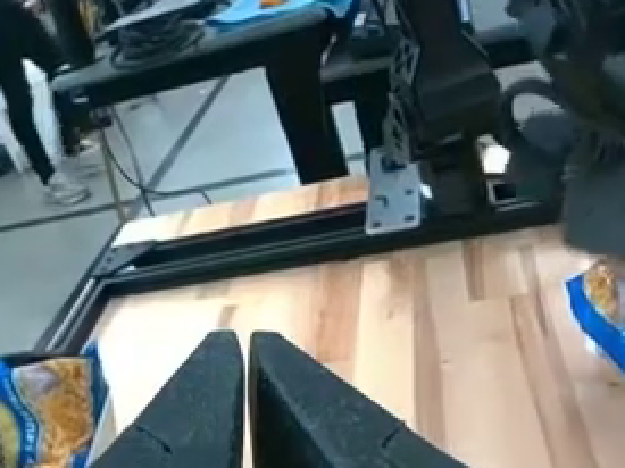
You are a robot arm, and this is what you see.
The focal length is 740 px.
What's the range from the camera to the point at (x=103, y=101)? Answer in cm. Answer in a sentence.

The point at (x=103, y=101) has a depth from the camera of 113.8 cm.

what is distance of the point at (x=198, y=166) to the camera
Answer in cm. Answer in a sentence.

In camera coordinates, the point at (x=198, y=166) has a depth of 329.6 cm.

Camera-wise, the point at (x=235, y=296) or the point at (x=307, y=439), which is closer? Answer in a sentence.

The point at (x=235, y=296) and the point at (x=307, y=439) differ in depth, and the closer of them is the point at (x=307, y=439).

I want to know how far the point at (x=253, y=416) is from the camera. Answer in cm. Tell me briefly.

The point at (x=253, y=416) sits 9.3 cm from the camera.

